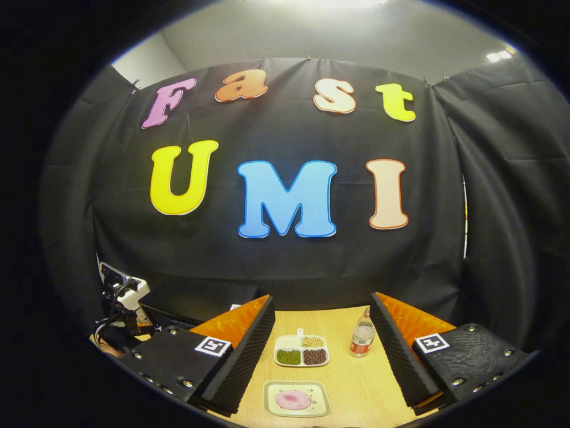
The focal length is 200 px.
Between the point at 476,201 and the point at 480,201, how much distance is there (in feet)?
0.073

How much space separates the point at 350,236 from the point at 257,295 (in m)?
0.395

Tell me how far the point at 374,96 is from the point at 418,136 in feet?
0.910

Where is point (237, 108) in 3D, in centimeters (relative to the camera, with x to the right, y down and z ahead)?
(-20.9, -46.6, 62.7)

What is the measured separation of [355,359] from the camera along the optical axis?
348 mm

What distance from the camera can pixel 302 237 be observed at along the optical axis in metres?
0.649

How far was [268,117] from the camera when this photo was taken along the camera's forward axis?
2.055 ft

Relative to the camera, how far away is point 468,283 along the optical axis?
487 mm

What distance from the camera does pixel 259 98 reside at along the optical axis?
62.3 centimetres

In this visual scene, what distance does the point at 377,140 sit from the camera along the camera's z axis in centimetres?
60.9

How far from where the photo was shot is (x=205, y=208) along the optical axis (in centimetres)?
65.5

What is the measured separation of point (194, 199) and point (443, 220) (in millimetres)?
985

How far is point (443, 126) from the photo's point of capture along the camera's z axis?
0.544m

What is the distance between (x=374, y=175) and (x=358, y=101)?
36.9cm

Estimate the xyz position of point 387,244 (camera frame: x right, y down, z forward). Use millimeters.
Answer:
(381, 132, 629)

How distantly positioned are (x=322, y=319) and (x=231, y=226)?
1.674 ft

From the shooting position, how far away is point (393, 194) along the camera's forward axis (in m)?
0.614

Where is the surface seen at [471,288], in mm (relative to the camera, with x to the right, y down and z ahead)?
(792, 374, 455)
